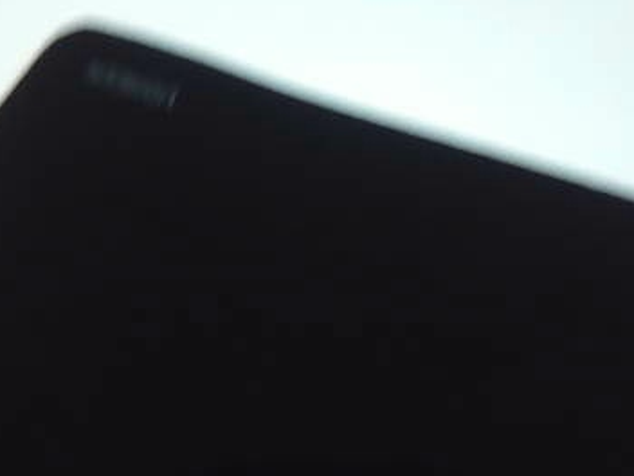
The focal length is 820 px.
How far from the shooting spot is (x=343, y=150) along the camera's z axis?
10.78 inches

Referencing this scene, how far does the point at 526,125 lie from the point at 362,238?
70mm

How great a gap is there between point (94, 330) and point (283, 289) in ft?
0.191

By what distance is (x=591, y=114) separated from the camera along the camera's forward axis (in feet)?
0.927

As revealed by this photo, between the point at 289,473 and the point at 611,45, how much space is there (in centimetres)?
18.5

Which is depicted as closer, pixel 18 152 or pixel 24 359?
pixel 24 359

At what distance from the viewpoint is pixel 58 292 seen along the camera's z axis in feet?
0.805

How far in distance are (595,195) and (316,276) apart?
0.089 m

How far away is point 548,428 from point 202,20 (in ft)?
0.622

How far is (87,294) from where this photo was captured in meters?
0.245

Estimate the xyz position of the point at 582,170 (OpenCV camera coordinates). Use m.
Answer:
(0.082, -0.021, 0.270)

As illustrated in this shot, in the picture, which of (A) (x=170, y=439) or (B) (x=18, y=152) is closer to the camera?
(A) (x=170, y=439)

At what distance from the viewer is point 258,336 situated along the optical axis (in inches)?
9.32

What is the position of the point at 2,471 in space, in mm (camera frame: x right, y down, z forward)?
(-86, 64, 215)

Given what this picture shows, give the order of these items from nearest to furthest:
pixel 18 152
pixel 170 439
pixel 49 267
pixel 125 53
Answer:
pixel 170 439 → pixel 49 267 → pixel 18 152 → pixel 125 53

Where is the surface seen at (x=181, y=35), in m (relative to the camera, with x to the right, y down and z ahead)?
(-0.050, -0.075, 0.307)

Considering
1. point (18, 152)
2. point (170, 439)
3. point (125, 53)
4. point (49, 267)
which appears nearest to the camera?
point (170, 439)

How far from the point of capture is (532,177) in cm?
26.7

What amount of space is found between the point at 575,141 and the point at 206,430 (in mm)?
150

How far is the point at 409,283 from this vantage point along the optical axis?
24.6 centimetres

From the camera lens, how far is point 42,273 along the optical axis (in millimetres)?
249

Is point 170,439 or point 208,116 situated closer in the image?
point 170,439

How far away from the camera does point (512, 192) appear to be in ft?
0.866
